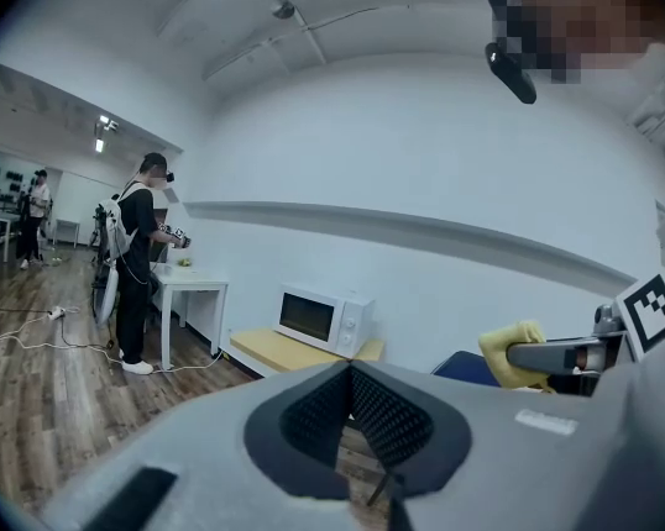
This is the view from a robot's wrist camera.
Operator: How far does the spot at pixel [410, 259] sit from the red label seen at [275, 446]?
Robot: No red label visible
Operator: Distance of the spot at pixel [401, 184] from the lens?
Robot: 1.01 m
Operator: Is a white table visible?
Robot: Yes
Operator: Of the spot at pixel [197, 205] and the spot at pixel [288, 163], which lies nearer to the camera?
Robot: The spot at pixel [288, 163]
